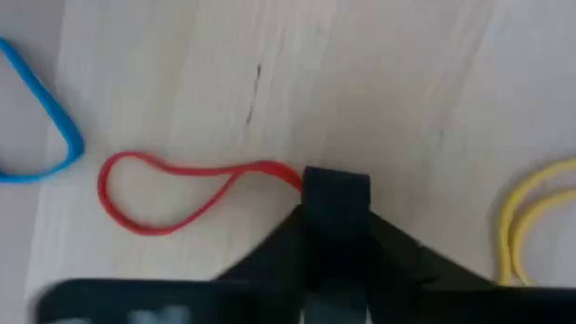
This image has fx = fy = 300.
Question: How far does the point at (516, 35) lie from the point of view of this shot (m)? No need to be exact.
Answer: Roughly 0.09 m.

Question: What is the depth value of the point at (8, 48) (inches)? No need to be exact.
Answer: Roughly 4 in.

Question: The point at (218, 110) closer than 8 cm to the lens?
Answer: No.

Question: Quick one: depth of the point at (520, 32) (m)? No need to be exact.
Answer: Roughly 0.09 m.

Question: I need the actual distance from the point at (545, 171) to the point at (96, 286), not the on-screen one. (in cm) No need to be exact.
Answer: Roughly 12 cm.

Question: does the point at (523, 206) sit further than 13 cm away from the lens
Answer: No.

